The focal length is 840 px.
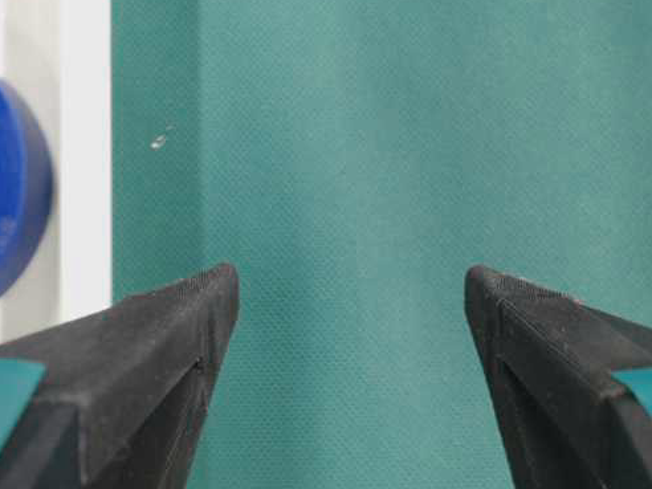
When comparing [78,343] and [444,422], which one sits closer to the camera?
[78,343]

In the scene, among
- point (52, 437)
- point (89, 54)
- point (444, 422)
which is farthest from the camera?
point (444, 422)

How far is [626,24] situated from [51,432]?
0.641ft

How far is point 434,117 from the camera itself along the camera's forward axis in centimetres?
22.2

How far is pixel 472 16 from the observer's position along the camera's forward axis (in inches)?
8.83

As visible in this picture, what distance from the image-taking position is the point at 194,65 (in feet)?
0.743

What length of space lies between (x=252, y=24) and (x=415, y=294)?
0.084m

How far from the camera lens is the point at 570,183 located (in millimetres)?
219

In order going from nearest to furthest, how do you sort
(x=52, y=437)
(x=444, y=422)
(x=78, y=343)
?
(x=52, y=437) → (x=78, y=343) → (x=444, y=422)

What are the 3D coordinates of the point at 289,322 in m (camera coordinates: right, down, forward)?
(-0.009, 0.020, 0.218)

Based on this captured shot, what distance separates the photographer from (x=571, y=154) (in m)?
0.219

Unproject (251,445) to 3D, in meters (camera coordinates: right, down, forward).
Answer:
(-0.019, 0.051, 0.215)

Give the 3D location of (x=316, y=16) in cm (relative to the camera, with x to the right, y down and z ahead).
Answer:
(-0.3, -6.1, 22.6)

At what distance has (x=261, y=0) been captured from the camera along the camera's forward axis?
228 millimetres

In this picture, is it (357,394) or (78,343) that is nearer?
(78,343)

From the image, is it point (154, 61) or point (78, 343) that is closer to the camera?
point (78, 343)

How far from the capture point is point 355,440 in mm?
214

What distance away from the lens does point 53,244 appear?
0.732 feet

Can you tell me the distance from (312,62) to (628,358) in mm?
150

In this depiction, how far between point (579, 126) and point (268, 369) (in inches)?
4.03

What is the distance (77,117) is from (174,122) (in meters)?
0.043

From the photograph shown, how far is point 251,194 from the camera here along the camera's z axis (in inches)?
8.75

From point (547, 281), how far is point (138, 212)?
0.108 meters
